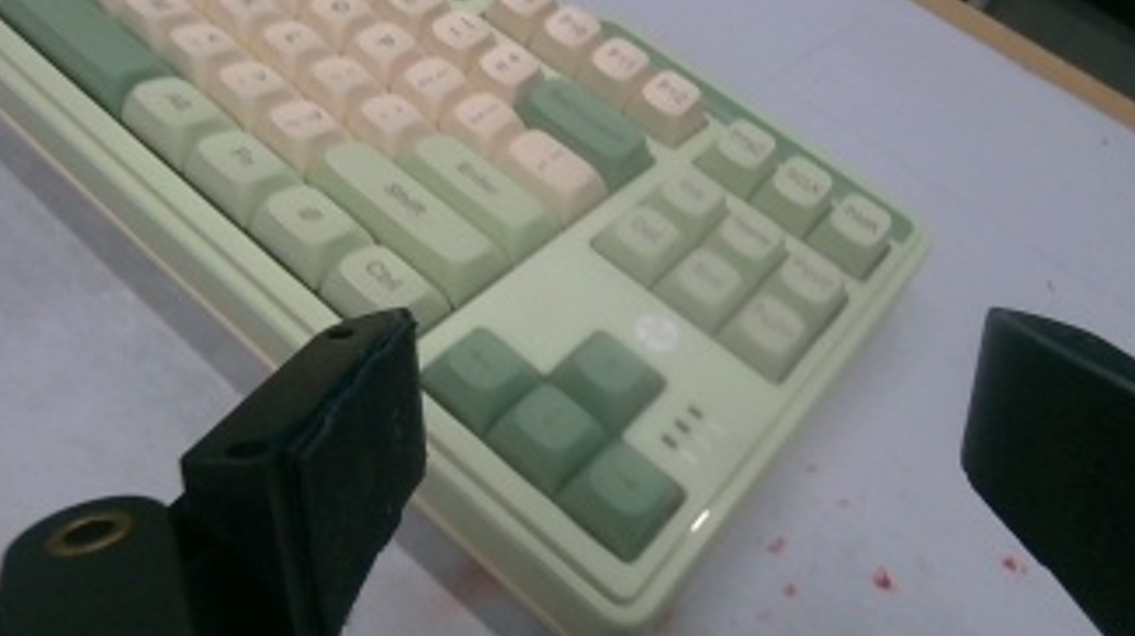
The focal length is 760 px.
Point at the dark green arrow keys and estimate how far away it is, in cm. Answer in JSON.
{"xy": [570, 421], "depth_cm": 15.1}
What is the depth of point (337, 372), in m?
0.080
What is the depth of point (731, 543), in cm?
17.8
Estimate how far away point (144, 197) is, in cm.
16.9
